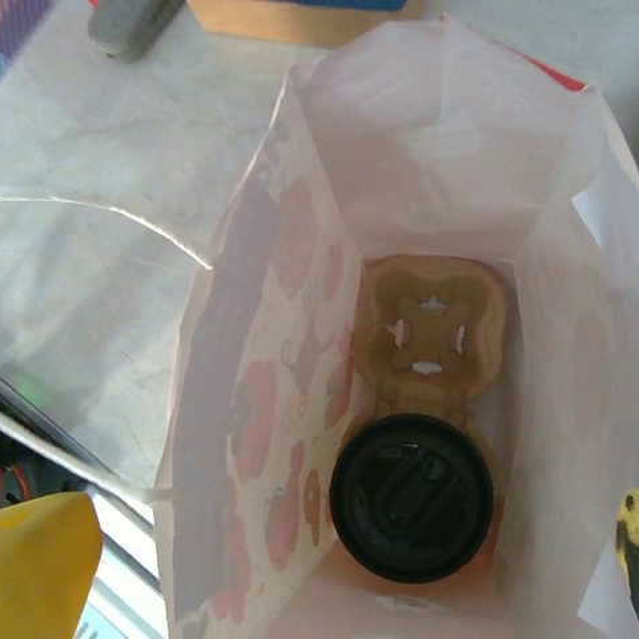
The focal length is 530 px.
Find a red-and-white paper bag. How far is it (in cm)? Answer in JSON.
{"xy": [261, 400], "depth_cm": 23.6}
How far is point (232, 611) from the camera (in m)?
0.196
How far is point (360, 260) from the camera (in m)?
0.369
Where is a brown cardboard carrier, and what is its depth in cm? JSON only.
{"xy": [431, 326], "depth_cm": 41.2}
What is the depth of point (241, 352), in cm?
20.7
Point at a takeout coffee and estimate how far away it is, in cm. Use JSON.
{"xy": [410, 497], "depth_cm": 27.5}
